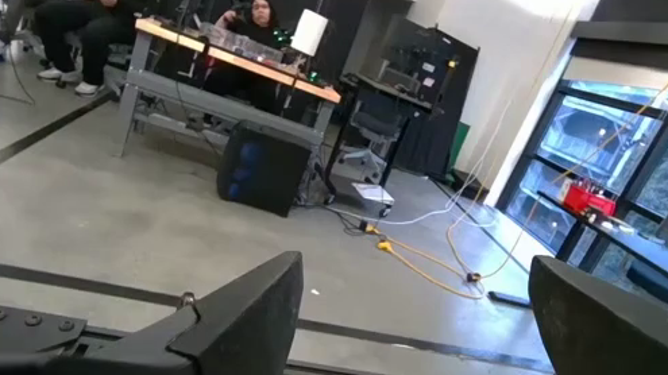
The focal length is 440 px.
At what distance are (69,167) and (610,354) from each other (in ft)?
9.29

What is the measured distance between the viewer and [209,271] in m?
2.04

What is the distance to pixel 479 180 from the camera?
5.09 metres

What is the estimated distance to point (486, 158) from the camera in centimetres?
504.0

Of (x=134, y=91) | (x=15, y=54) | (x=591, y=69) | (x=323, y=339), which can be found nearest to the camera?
(x=323, y=339)

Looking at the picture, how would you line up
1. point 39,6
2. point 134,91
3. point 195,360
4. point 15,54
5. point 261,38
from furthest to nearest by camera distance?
point 15,54, point 39,6, point 261,38, point 134,91, point 195,360

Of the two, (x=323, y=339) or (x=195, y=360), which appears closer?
(x=195, y=360)

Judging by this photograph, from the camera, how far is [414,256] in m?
3.05

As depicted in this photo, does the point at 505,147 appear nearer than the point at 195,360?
No

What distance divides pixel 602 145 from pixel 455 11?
2.04 metres

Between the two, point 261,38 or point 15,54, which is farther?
point 15,54

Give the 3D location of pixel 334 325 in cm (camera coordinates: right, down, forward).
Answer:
(0.3, 62.7, 197.4)

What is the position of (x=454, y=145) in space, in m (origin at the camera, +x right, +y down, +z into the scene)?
(1.438, -0.507, 5.127)

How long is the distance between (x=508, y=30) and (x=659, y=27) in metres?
1.42

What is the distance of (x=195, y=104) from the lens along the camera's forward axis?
9.093 ft

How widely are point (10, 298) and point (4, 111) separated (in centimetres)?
182.9

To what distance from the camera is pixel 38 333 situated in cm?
31.1

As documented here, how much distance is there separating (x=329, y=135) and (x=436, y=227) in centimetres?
124.6

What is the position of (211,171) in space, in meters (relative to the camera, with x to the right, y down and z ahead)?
(-0.854, -0.107, 3.156)

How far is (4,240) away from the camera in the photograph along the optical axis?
176.7cm

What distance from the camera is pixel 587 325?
77 mm

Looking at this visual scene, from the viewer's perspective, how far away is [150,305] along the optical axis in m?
1.70

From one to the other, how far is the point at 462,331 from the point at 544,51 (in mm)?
3703
